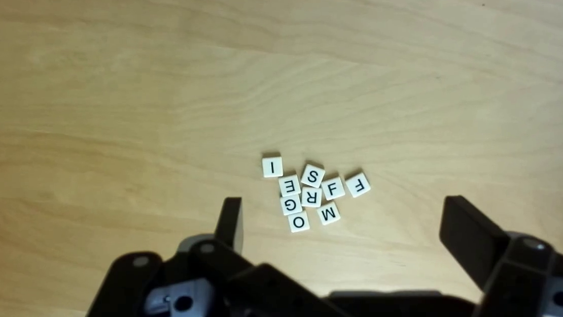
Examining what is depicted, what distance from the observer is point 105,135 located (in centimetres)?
35.3

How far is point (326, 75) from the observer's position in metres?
0.337

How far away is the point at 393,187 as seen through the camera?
359 mm

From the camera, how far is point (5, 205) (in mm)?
372

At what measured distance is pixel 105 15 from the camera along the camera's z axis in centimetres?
32.9

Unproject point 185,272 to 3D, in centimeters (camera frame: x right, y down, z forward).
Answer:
(-2.9, 3.4, 11.1)

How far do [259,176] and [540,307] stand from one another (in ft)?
0.942

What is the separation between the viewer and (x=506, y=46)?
0.327m

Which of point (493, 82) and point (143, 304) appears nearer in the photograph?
point (143, 304)

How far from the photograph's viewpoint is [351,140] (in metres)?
0.351

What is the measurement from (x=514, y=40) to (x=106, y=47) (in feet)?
1.175

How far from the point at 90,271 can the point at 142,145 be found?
0.491 feet

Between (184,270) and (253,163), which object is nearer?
(184,270)

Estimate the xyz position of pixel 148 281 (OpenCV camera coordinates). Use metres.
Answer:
(-0.035, 0.033, 0.097)

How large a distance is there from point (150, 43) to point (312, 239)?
238mm

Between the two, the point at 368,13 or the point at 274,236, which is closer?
the point at 368,13

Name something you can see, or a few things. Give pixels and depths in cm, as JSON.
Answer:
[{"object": "table", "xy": [99, 81], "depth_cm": 34.2}]

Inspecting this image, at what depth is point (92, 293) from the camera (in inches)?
15.33
